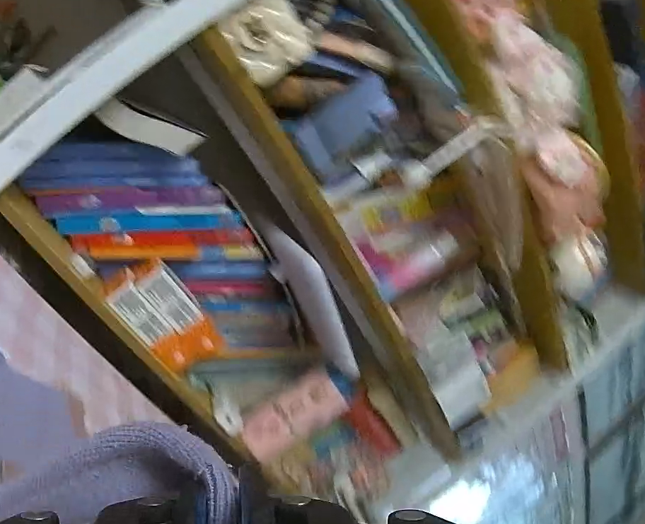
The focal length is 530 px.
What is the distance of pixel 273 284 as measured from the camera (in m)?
0.747

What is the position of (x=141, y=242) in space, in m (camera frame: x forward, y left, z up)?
(0.641, 0.225, 0.029)

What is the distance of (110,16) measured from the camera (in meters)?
0.673

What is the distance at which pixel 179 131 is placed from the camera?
0.571 m

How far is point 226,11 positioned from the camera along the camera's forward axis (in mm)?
517

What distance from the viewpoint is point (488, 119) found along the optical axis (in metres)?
0.679

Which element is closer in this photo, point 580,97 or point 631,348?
point 580,97

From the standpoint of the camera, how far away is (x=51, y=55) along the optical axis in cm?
62.2

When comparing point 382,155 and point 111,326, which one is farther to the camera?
point 382,155

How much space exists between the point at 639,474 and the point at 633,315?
5.798 feet

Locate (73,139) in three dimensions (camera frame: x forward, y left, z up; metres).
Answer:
(0.568, 0.285, 0.155)

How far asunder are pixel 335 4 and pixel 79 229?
41.7 centimetres

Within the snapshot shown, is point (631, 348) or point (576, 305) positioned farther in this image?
point (631, 348)

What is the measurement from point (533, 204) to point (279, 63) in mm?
456

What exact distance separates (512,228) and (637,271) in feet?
1.512

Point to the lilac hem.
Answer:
(131,448)

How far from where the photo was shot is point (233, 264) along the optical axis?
71.4 cm

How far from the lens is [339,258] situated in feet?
2.415
